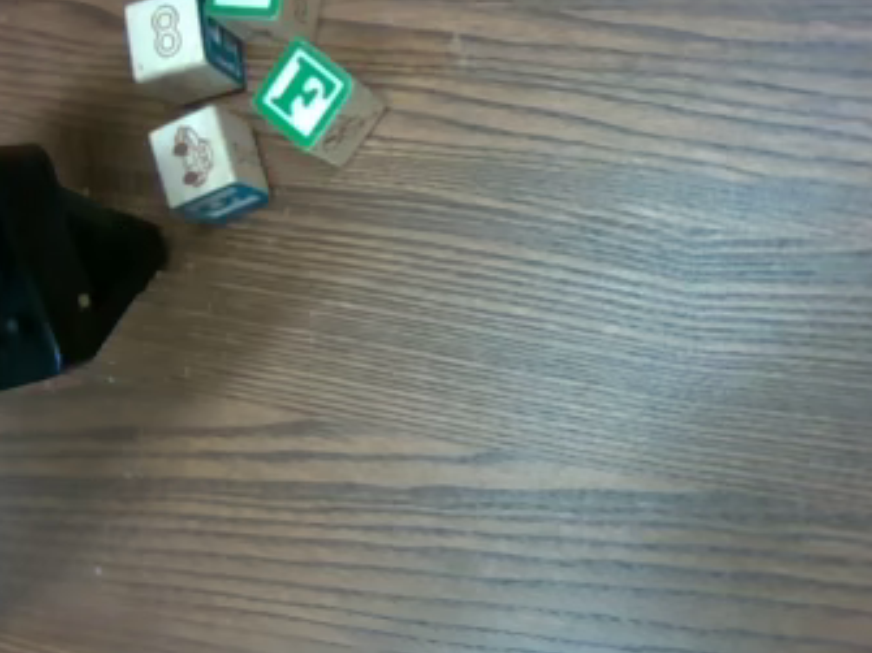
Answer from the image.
**Determine the physical width of the green-framed picture cube near (316, 105). A rough figure will do.**
39 millimeters

**What does the blue-faced cube near (212, 175) measure across? A rough figure will do.**
37 millimeters

**How far away does the green-framed picture cube near (316, 105) sit from the point where this was shot? A rough figure will do.**
296 millimeters

**Compute the depth of the blue-faced cube near (212, 175) in camera coordinates. A rough figure will do.**
308 millimeters

**Tell me the distance between the blue-faced cube near (212, 175) and the green-framed picture cube near (316, 105). A rough figure will do.**
47 millimeters

